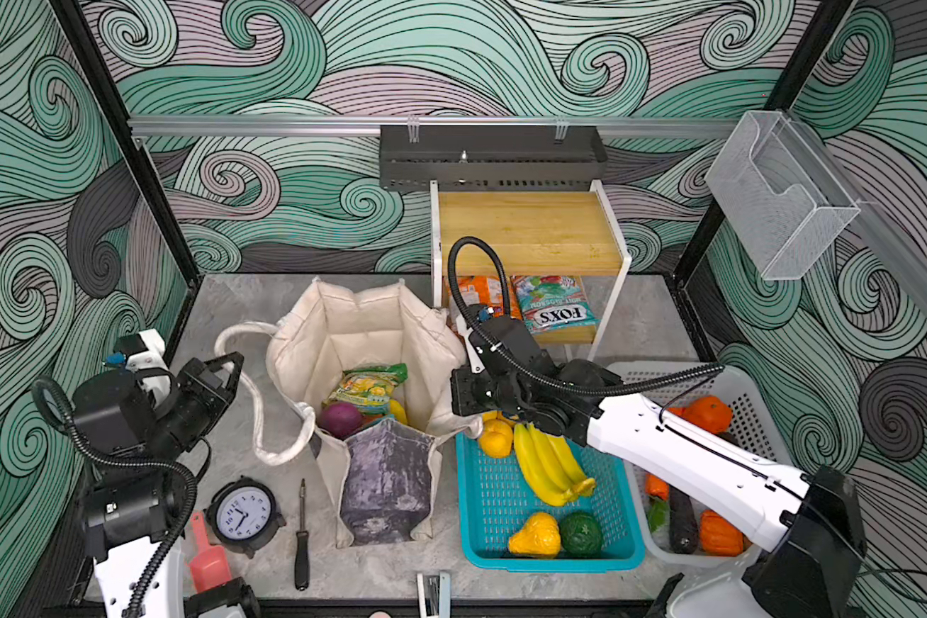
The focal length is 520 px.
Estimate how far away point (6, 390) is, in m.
0.719
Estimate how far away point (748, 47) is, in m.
0.877
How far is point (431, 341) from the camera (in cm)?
80.3
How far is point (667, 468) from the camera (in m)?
0.489
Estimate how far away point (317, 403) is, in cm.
91.8
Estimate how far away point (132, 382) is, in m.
0.505
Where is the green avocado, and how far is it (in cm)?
(580, 534), 79.8 cm
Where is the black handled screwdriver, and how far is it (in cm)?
(302, 541), 83.7 cm
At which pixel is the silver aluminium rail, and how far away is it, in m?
(703, 127), 0.965 m
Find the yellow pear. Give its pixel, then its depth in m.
(540, 535), 0.793 m
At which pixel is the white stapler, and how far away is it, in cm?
(434, 590), 77.1 cm
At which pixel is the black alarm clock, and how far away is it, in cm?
(242, 514), 84.6 cm
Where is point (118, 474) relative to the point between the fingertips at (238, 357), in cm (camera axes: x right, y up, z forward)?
-5.3, -10.0, -19.1
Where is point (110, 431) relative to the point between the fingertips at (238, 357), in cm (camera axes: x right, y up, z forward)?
-4.6, -5.2, -21.5
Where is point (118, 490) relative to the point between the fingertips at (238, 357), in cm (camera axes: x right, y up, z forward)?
-3.6, -10.6, -21.9
